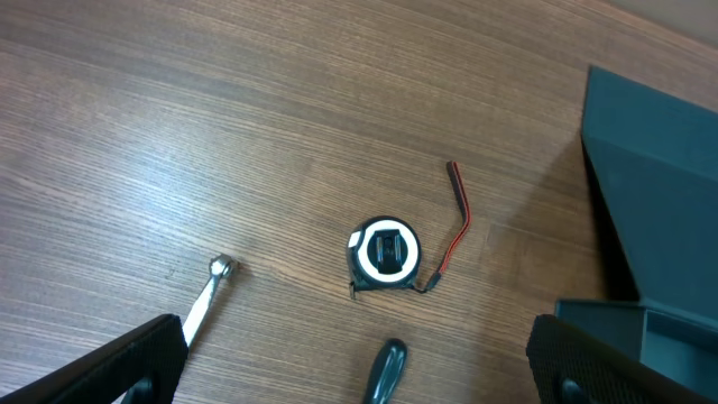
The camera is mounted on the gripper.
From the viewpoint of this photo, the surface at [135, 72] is twenty-nine centimetres away.
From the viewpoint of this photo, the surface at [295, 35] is thirty-two centimetres away.
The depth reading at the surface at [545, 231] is thirty-two centimetres.
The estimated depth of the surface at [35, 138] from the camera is twenty-seven centimetres.
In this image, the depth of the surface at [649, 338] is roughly thirty-two centimetres.
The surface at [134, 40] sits thirty centimetres from the camera.
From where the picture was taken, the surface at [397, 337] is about twenty-nine centimetres away.
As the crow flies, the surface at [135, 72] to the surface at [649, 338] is forty-nine centimetres.
